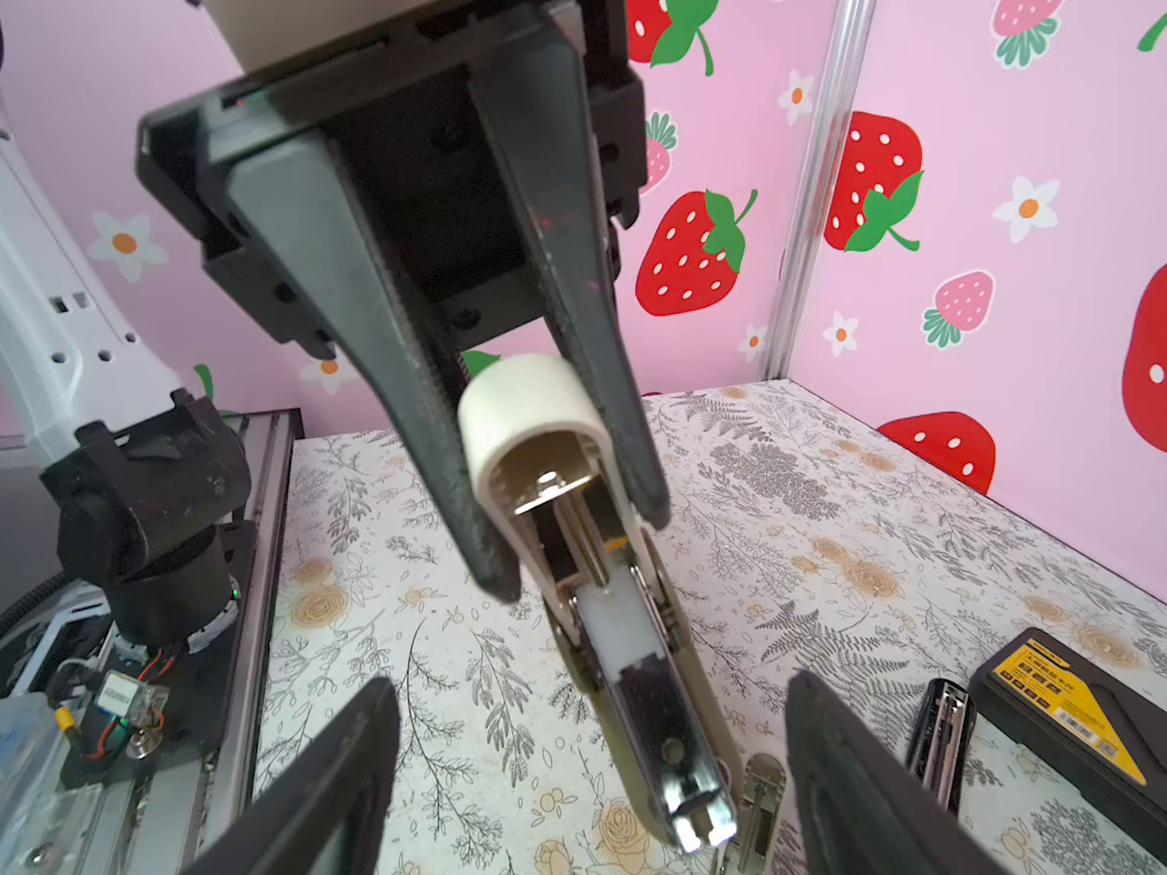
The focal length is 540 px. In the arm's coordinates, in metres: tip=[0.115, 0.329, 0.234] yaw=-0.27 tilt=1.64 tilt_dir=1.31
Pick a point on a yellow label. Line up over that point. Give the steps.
Yellow label: at (1127, 764)
Spot straight below the gripper: (586, 707)
Offset right in the image ≈ 0.330 m
Offset up in the image ≈ 0.138 m, after correcting for the viewing angle (in raw pixels, the point is below the landing spot)
Image right, in the arm's axes = (cos(yaw), sin(yaw)) = (cos(-0.27), sin(-0.27)) = (0.964, -0.267)
Image up, in the arm's axes = (-sin(yaw), cos(yaw)) = (0.267, 0.964)
Move = offset right · image right + offset up · image up = 0.330 · (0.964, -0.267) + 0.138 · (0.267, 0.964) = (0.355, 0.045) m
Goal = tip + move = (0.115, 0.329) + (0.355, 0.045) = (0.470, 0.374) m
Length of the move = √(0.355² + 0.045²) = 0.358 m
Lined up already (within 0.02 m)? 0.358 ≥ 0.02, so no
